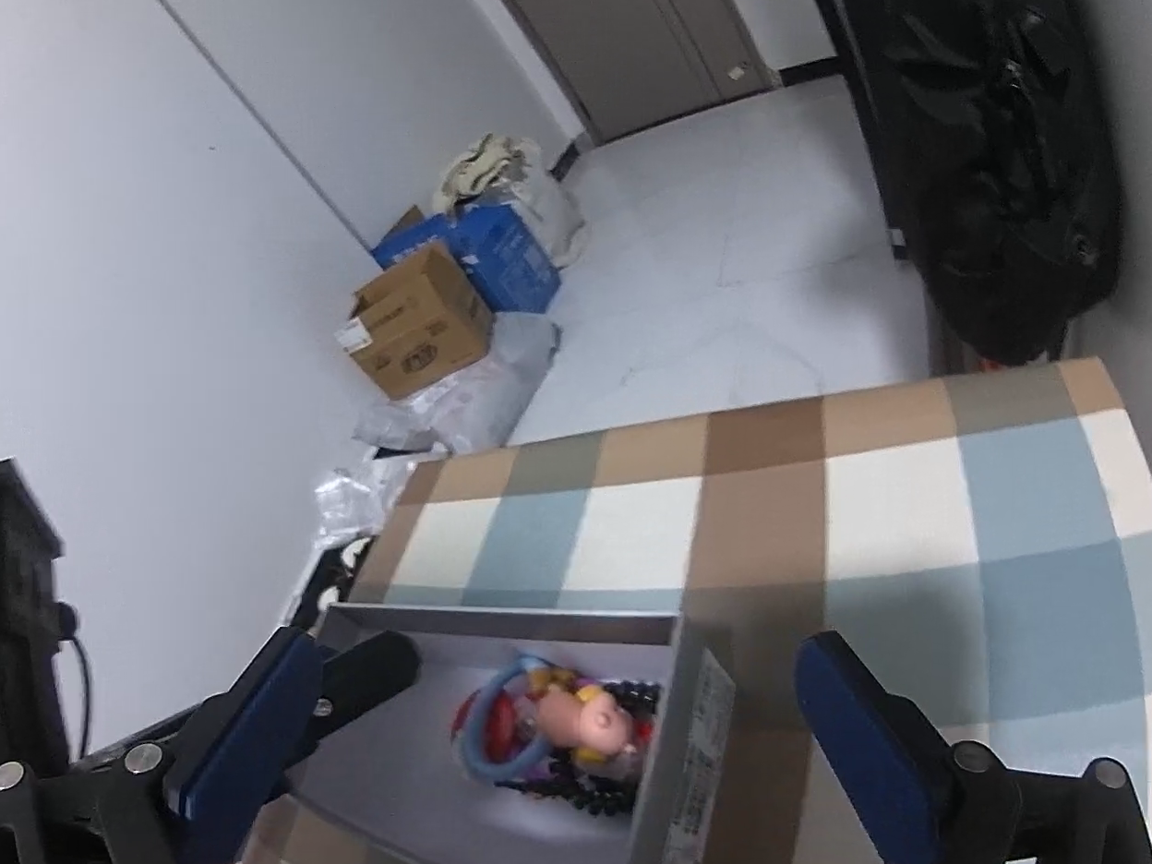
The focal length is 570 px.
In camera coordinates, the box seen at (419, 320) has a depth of 108.0 centimetres.
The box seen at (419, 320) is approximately 28.5 centimetres in width.
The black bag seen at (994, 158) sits 23.4 centimetres from the camera.
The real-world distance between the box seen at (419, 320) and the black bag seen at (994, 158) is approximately 101.3 centimetres.
